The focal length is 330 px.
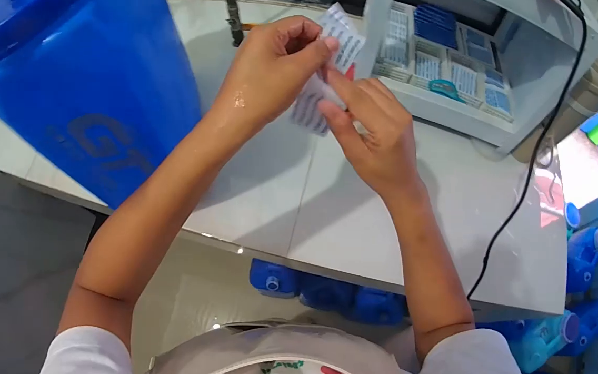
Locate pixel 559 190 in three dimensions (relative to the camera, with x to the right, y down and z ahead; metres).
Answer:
(0.622, -0.002, 0.585)

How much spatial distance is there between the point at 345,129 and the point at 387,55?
1.282 feet

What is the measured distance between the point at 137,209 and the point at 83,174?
141mm

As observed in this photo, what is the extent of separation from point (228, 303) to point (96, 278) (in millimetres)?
1796

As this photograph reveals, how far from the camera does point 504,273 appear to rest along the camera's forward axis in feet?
1.624

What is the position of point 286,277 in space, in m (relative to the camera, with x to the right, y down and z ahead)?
(-0.035, 0.275, 0.968)

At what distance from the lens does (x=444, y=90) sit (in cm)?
53.6

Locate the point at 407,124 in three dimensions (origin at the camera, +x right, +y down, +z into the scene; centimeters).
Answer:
(9.0, -5.1, 25.4)

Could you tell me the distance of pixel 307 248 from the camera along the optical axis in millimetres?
511

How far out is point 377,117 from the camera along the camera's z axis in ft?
0.820

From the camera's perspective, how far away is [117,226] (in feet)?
0.794

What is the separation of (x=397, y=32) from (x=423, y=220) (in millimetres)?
464

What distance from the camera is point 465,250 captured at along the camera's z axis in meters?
0.514

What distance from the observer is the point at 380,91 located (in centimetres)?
26.2

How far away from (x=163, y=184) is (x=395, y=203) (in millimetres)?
204

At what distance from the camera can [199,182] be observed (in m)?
0.236

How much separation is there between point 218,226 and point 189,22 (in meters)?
0.517

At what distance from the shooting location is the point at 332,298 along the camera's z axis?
3.241ft
